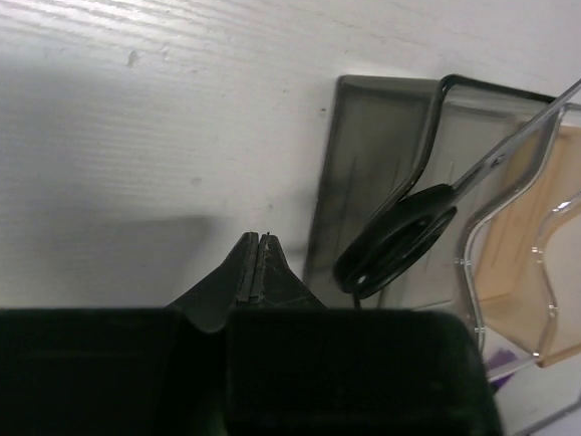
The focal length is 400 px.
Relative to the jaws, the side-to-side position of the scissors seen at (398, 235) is 5.5cm right.
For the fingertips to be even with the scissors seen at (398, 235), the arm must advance 0.7cm.
